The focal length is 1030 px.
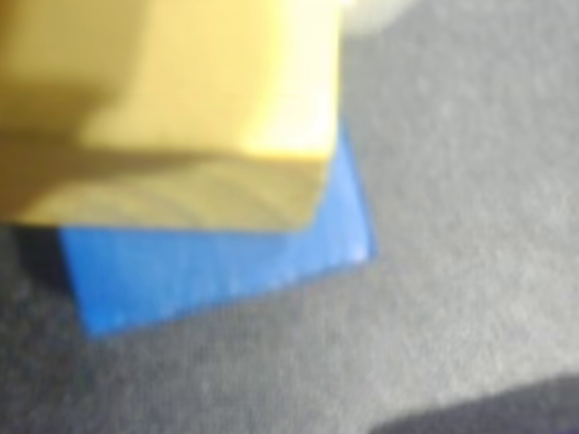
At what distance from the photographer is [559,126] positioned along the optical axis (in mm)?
95

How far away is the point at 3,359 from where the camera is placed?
0.300ft

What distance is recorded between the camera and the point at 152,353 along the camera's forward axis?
9.2 cm

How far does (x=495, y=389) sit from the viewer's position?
0.307ft

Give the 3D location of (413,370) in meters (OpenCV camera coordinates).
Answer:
(0.011, 0.014, 0.093)

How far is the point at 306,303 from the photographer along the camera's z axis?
3.67 inches

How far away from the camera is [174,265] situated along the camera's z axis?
0.257 feet

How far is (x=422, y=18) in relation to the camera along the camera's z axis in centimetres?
9.5

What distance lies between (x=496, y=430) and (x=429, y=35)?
0.121 ft

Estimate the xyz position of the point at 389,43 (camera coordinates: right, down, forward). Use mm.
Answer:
(9, -16, 95)

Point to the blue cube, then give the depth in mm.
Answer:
(211,243), 79 mm

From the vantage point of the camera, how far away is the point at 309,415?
9.3cm

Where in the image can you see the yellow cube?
(137,11)
